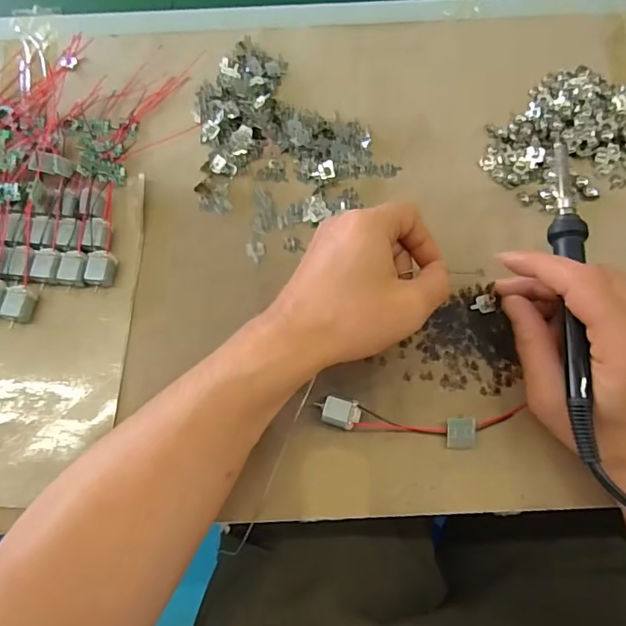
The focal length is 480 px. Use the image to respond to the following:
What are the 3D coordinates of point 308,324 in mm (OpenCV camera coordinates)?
(-2, 6, 259)

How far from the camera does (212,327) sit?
1.127 feet

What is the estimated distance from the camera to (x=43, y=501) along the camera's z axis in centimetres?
26.2

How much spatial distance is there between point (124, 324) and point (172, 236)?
0.237 ft

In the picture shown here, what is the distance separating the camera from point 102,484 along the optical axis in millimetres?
252

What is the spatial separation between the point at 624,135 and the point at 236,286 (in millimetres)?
324

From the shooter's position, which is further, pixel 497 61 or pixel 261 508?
pixel 497 61

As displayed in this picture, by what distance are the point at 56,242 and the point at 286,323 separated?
19.8 centimetres

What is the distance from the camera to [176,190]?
0.369 m

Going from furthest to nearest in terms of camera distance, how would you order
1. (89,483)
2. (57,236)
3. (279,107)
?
1. (279,107)
2. (57,236)
3. (89,483)

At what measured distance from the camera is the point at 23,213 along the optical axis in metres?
0.352

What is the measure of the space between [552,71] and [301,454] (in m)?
0.375

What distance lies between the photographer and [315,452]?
315mm

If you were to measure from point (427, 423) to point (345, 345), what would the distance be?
0.101 metres

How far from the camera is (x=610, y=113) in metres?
0.377

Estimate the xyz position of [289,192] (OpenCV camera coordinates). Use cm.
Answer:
(-1.9, -9.4, 37.5)

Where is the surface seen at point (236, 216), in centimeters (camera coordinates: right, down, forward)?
(-5.9, -7.5, 36.9)

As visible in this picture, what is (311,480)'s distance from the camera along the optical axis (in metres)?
0.311

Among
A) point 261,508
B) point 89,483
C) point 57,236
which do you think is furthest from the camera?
point 57,236

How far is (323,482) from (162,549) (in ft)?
0.340

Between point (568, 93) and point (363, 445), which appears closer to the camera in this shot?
point (363, 445)

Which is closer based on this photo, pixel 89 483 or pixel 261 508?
pixel 89 483

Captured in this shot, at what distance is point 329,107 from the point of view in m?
0.388
